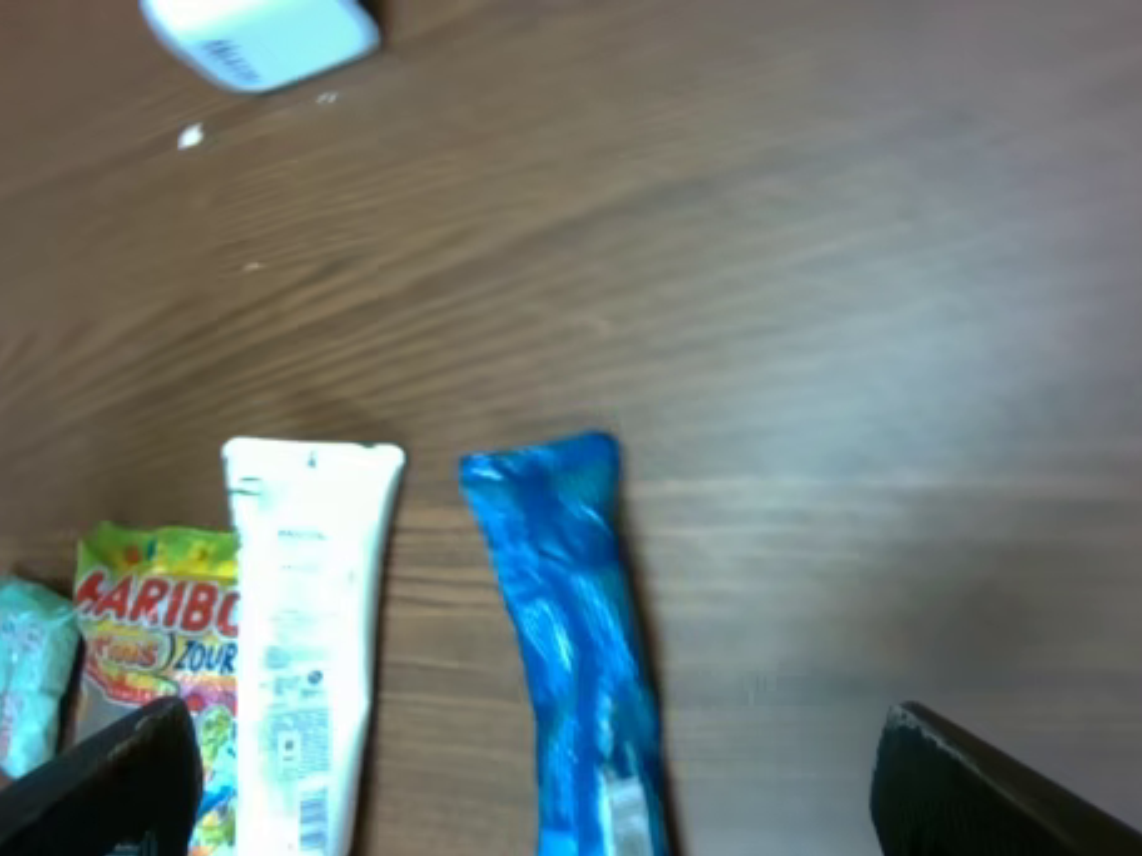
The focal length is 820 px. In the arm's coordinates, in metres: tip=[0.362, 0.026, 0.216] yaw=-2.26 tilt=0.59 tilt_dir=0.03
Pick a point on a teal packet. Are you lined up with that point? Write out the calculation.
Teal packet: at (18, 636)
Where the gripper would land: (779, 545)
Error right in the image ≈ -0.391 m
Error up in the image ≈ -0.068 m
Image right, in the arm's axes = (cos(yaw), sin(yaw)) = (cos(-2.26), sin(-2.26)) = (-0.636, -0.772)
Image up, in the arm's axes = (-sin(yaw), cos(yaw)) = (0.772, -0.636)
Move = error right * image right + error up * image up = -0.391 * (-0.636, -0.772) + (-0.068) * (0.772, -0.636) = (0.196, 0.345) m
Target = tip + move = (0.362, 0.026) + (0.196, 0.345) = (0.558, 0.371) m
Distance to move = sqrt(0.196^2 + 0.345^2) = 0.397 m
Lined up (within 0.02 m)? 0.397 >= 0.02, so no
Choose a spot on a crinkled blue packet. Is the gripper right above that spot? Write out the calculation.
Crinkled blue packet: at (542, 489)
Where the gripper would land: (779, 545)
Error right in the image ≈ -0.085 m
Error up in the image ≈ 0.020 m
Image right, in the arm's axes = (cos(yaw), sin(yaw)) = (cos(-2.26), sin(-2.26)) = (-0.636, -0.772)
Image up, in the arm's axes = (-sin(yaw), cos(yaw)) = (0.772, -0.636)
Move = error right * image right + error up * image up = -0.085 * (-0.636, -0.772) + 0.020 * (0.772, -0.636) = (0.070, 0.053) m
Target = tip + move = (0.362, 0.026) + (0.070, 0.053) = (0.432, 0.079) m
Distance to move = sqrt(0.070^2 + 0.053^2) = 0.088 m
Lined up (within 0.02 m)? 0.088 >= 0.02, so no
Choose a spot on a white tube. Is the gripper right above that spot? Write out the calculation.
White tube: at (314, 489)
Where the gripper would land: (779, 545)
Error right in the image ≈ -0.194 m
Error up in the image ≈ 0.017 m
Image right, in the arm's axes = (cos(yaw), sin(yaw)) = (cos(-2.26), sin(-2.26)) = (-0.636, -0.772)
Image up, in the arm's axes = (-sin(yaw), cos(yaw)) = (0.772, -0.636)
Move = error right * image right + error up * image up = -0.194 * (-0.636, -0.772) + 0.017 * (0.772, -0.636) = (0.137, 0.139) m
Target = tip + move = (0.362, 0.026) + (0.137, 0.139) = (0.499, 0.165) m
Distance to move = sqrt(0.137^2 + 0.139^2) = 0.195 m
Lined up (within 0.02 m)? 0.195 >= 0.02, so no
